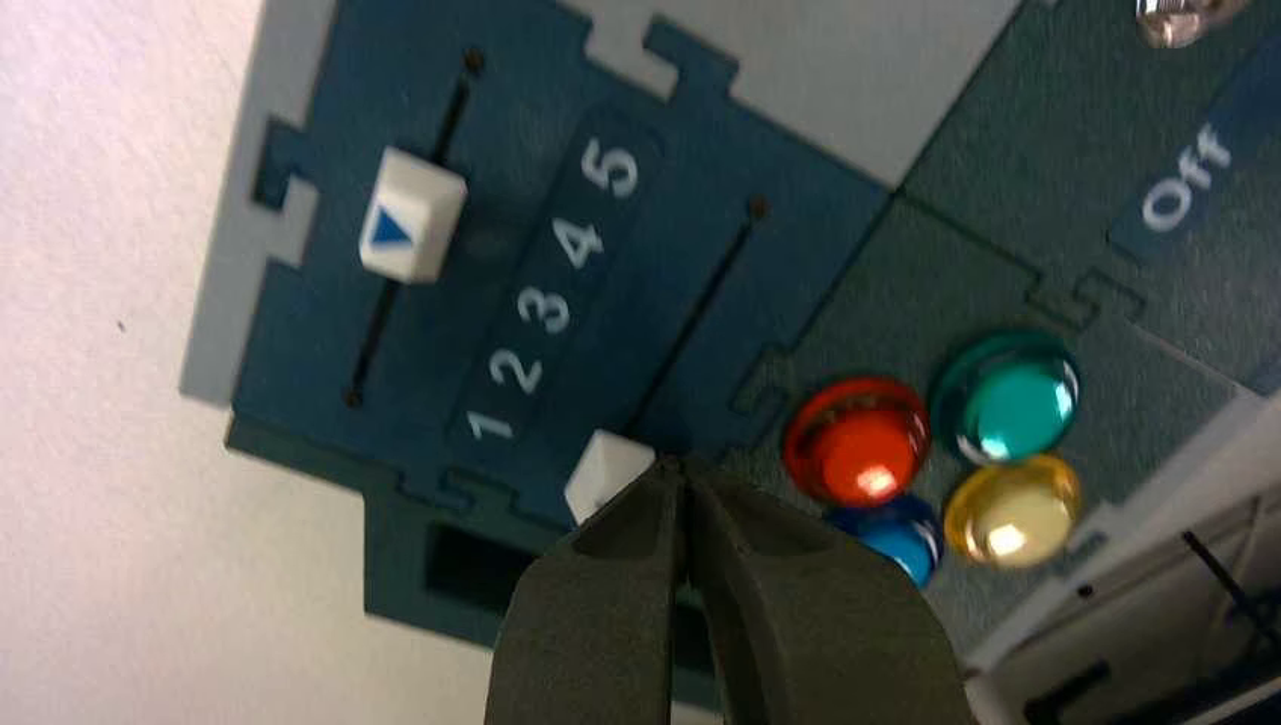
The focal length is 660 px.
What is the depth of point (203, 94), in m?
0.186
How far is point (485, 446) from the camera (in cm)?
14.2
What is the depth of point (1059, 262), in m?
0.130
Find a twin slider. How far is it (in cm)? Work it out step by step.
Pixel: (411, 213)
Edges: (390, 279), (429, 161)
Size in the image = √((429 - 390)² + (279 - 161)²) = 124 px
Real size ≈ 2.1 cm
Depth = focal length × real size / size in the image = 660 × 2.1 / 124 = 11.2 cm
